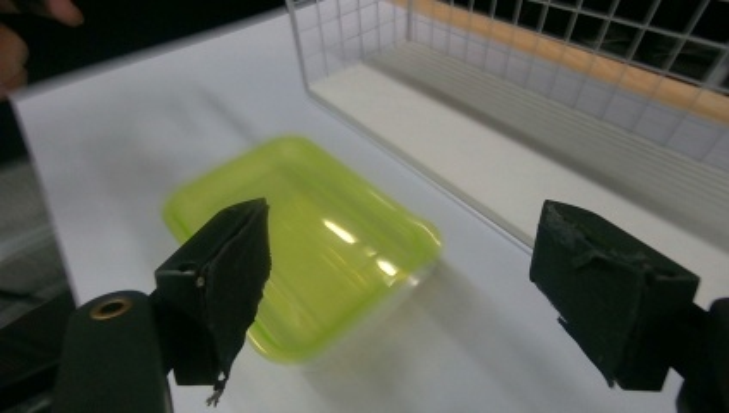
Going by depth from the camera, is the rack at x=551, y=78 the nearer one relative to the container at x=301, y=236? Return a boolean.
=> false
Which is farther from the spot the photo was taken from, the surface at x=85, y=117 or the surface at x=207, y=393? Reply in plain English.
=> The surface at x=85, y=117, by depth.
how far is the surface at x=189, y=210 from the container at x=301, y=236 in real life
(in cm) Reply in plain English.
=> Approximately 7.7 cm.
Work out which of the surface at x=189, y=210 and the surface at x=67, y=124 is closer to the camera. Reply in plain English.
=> The surface at x=189, y=210 is nearer.
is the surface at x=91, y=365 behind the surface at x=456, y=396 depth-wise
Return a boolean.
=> false
